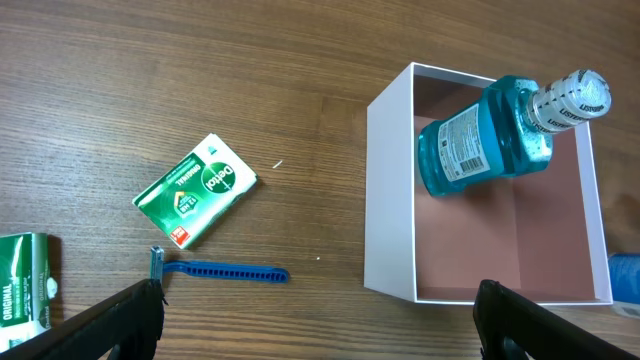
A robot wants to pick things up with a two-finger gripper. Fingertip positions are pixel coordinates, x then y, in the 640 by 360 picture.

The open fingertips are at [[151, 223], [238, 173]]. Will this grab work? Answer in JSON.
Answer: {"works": false, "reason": "finger_hits_object"}

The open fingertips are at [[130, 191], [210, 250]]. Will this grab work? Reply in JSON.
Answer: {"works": true}

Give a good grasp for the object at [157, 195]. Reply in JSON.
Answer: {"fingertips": [[170, 162], [232, 223]]}

